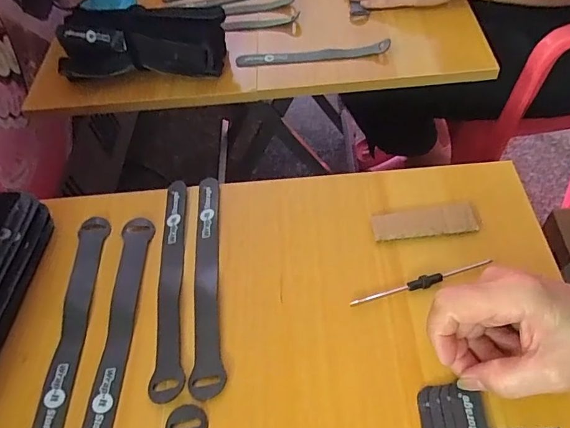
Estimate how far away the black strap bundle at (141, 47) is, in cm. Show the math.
Edge pixels: (59, 43), (224, 39)
Actual size ≈ 20.4 cm
Size in pixels = sqrt((224 - 59)^2 + (43 - 39)^2) = 165 px
Focal length ≈ 430 px
Distance from the camera = focal length * actual size / size in pixels = 430 * 20.4 / 165 = 53.2 cm
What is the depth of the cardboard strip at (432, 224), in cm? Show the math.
Edge pixels: (372, 228), (478, 216)
Actual size ≈ 8.8 cm
Size in pixels = sqrt((478 - 372)^2 + (228 - 216)^2) = 107 px
Distance from the camera = focal length * actual size / size in pixels = 430 * 8.8 / 107 = 35.4 cm
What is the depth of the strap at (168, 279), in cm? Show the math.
Edge pixels: (184, 182), (164, 403)
Actual size ≈ 17.7 cm
Size in pixels = sqrt((184 - 164)^2 + (403 - 182)^2) = 222 px
Distance from the camera = focal length * actual size / size in pixels = 430 * 17.7 / 222 = 34.3 cm
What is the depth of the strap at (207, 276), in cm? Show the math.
Edge pixels: (207, 179), (207, 401)
Actual size ≈ 17.9 cm
Size in pixels = 401 - 179 = 222 px
Distance from the camera = focal length * actual size / size in pixels = 430 * 17.9 / 222 = 34.7 cm
